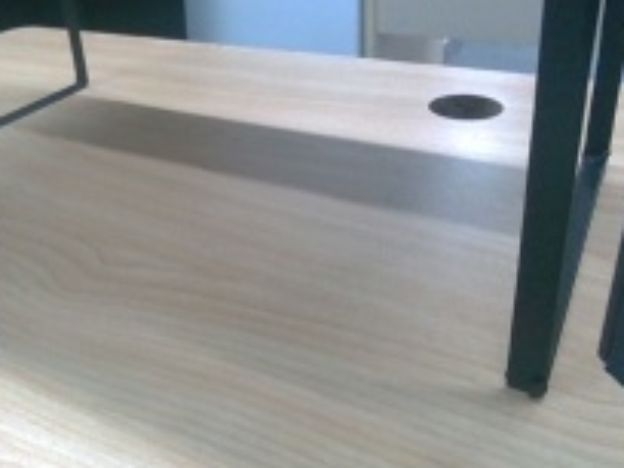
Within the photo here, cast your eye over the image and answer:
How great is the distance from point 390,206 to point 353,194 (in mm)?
23

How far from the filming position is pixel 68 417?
0.24 metres

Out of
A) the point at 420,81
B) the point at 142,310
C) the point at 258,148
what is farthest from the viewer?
the point at 420,81

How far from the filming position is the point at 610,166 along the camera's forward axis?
15.83 inches

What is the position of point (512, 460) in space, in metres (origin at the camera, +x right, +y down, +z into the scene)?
(0.062, 0.071, 0.223)

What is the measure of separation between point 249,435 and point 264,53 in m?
0.45

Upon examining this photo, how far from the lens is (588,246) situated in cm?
33.2

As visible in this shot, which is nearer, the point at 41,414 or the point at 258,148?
the point at 41,414

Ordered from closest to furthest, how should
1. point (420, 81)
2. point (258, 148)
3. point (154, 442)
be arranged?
point (154, 442) → point (258, 148) → point (420, 81)

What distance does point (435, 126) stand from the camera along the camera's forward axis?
45.2 cm

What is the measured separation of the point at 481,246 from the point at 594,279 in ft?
0.16

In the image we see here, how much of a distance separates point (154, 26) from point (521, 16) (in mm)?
815

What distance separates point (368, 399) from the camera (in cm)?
24.3

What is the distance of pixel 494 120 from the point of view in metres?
0.46

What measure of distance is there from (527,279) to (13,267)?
0.23m

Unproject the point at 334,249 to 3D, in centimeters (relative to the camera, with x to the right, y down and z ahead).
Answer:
(1.0, 0.7, 32.6)

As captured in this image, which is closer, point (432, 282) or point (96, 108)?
point (432, 282)

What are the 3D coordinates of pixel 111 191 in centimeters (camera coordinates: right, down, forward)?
(-11.8, -2.5, 38.2)

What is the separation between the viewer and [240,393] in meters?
0.25

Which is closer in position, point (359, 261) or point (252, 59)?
point (359, 261)

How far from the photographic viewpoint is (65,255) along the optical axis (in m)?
0.33

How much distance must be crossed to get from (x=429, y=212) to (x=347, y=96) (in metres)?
0.18

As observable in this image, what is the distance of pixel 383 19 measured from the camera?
1.62 metres
